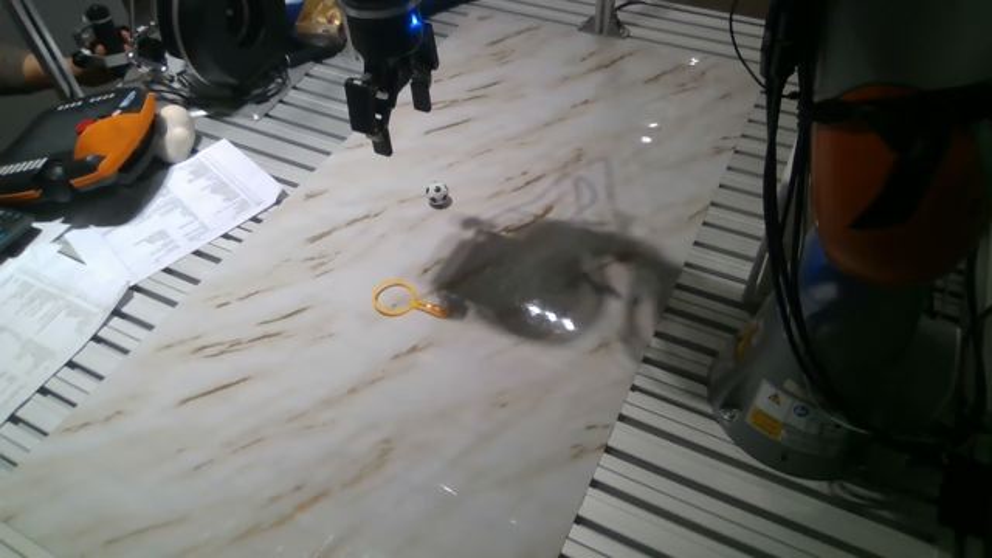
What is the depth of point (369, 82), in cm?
74.2
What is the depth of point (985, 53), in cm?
45.1
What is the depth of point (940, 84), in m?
0.456
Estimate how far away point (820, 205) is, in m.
0.525
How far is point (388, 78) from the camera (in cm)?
75.8
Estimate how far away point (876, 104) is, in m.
0.476
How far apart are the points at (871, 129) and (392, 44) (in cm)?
45.1
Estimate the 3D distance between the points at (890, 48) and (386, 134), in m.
0.499
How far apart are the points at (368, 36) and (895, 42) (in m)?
0.471
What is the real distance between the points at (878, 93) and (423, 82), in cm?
50.7
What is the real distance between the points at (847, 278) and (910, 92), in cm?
14.2
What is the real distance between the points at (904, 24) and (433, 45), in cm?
50.4
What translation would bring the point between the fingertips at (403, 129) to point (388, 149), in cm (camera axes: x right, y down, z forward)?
-1.3, 3.1, -3.8
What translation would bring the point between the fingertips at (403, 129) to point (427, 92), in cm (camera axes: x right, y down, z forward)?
2.7, -4.4, 0.1
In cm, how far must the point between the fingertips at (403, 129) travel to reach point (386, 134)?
5.6
